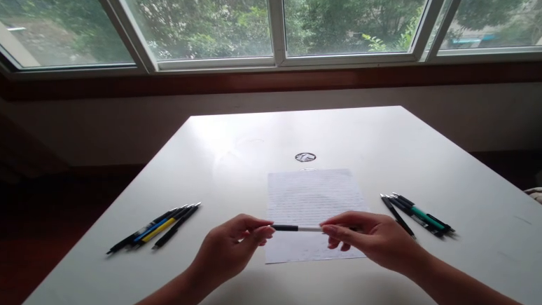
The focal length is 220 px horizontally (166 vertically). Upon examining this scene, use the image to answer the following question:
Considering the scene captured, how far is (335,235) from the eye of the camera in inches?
9.94

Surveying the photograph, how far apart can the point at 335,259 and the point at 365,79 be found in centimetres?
148.8

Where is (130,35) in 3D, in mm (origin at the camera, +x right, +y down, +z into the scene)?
(-638, -689, 1258)

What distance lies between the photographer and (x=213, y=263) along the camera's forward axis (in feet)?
0.82

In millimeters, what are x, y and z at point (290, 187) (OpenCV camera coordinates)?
(46, 109, 502)

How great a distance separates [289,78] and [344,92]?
41.4cm

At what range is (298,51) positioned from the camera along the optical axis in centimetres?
736.4

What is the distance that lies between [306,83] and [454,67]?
0.83 m

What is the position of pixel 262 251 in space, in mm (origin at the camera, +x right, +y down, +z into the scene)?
(-15, 224, 339)

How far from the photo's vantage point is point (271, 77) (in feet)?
4.77

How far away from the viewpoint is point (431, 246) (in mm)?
310

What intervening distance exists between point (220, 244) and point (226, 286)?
128 millimetres

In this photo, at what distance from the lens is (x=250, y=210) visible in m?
0.45

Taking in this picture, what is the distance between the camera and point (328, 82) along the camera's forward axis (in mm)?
1502

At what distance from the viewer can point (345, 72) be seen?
1395mm

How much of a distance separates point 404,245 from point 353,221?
0.221 ft

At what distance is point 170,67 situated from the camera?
1.41 meters
